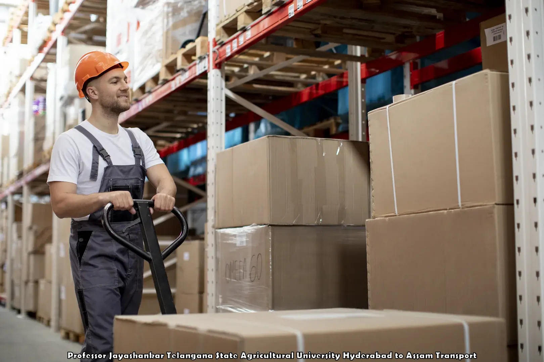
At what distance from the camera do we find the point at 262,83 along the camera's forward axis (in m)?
5.66

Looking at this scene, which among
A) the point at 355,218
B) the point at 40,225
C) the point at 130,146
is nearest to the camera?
the point at 130,146

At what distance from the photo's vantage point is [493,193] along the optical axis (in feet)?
7.43

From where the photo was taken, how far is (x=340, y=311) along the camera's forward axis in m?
2.11

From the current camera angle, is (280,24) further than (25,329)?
No

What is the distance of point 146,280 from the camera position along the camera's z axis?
249 inches

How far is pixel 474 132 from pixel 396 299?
2.67 ft

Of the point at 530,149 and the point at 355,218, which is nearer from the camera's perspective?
the point at 530,149

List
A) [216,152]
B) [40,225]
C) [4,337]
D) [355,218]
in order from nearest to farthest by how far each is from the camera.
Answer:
[355,218] < [216,152] < [4,337] < [40,225]

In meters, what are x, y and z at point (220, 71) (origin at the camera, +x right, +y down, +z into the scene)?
(-0.37, -0.80, 4.58)

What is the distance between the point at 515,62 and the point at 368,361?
1.25 metres

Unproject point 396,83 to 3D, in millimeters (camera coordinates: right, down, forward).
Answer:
(1016, -795, 5117)

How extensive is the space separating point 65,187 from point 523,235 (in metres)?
1.84

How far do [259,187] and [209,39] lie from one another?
159 cm

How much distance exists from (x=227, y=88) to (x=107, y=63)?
1.89 m

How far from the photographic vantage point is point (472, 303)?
2.31 metres

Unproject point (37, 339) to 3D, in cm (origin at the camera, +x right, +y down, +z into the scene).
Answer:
(-288, 195, 772)

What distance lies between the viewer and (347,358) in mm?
1541

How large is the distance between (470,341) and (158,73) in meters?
4.20

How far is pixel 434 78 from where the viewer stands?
14.8ft

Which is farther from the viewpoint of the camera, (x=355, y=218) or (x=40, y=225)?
(x=40, y=225)

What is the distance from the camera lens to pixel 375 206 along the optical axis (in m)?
2.94

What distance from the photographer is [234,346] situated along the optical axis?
55.4 inches
